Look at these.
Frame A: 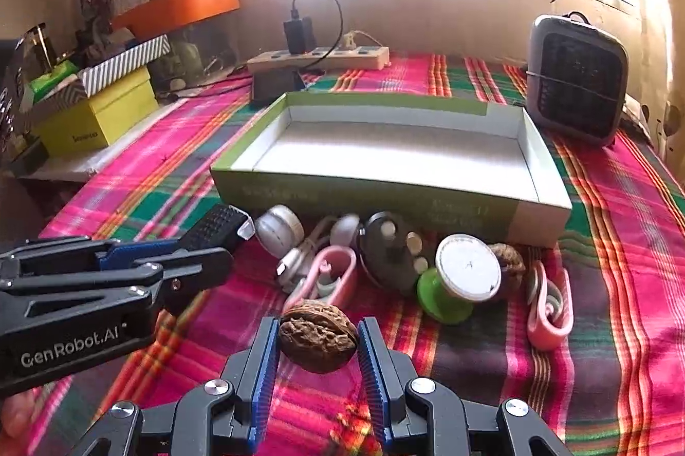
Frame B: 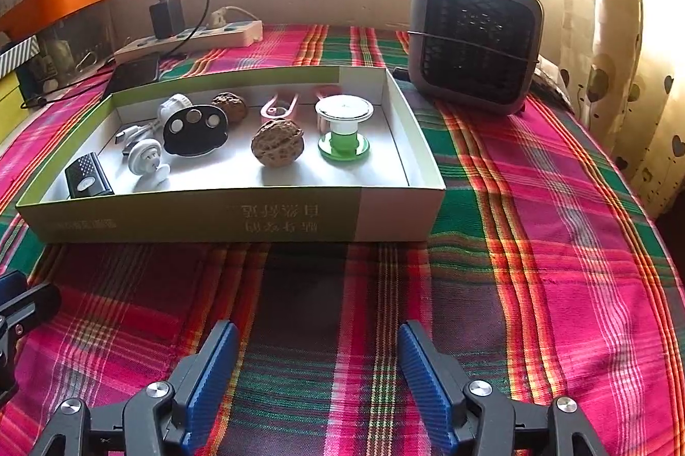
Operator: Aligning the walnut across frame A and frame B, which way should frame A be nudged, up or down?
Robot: up
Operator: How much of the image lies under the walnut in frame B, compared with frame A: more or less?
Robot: more
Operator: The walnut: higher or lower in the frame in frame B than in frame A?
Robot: higher
